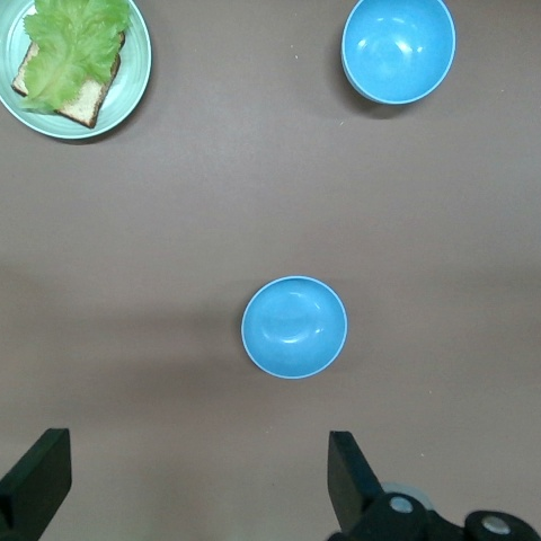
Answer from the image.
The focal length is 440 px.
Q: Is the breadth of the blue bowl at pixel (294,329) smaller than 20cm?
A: yep
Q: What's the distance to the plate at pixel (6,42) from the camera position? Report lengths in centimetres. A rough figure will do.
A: 54cm
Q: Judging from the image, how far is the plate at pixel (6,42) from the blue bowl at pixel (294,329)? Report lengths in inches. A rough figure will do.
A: 20in
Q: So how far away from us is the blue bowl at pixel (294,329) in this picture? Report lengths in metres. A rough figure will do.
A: 0.60m
